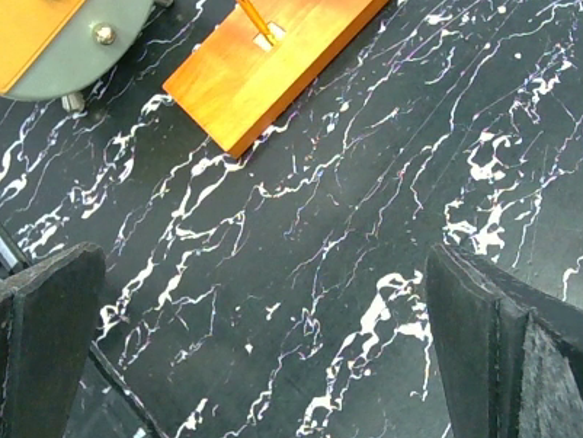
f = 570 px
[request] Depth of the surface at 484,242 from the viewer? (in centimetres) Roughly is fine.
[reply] 41cm
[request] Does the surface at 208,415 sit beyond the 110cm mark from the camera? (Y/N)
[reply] N
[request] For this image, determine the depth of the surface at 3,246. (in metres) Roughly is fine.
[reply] 0.61m
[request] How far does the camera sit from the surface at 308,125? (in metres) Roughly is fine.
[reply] 0.50m
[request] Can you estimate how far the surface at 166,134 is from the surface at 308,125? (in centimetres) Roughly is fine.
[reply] 16cm
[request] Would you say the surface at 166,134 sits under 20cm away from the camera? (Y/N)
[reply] N
